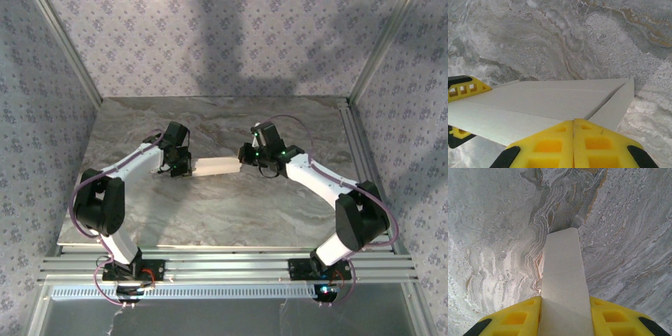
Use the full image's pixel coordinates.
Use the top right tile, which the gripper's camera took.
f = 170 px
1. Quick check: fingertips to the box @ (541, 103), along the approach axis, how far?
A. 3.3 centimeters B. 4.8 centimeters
B. 4.8 centimeters
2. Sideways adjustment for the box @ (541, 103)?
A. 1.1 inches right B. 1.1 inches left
B. 1.1 inches left
